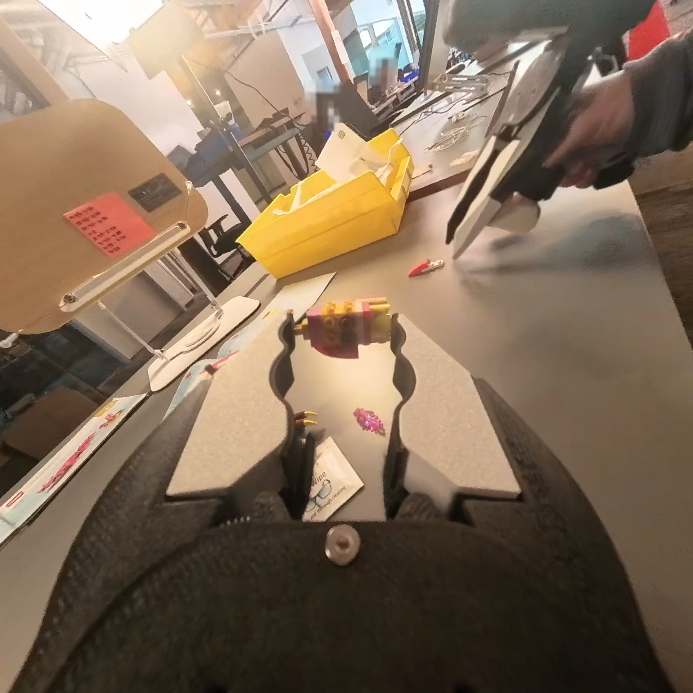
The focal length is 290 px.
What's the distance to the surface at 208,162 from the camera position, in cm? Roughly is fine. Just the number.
215
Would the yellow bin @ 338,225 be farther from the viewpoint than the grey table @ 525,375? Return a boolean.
True
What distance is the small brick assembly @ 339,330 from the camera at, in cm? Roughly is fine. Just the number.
13
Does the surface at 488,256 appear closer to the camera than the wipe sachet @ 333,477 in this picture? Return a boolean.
False
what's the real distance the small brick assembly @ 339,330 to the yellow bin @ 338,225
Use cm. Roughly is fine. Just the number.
38
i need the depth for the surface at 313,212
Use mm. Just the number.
451
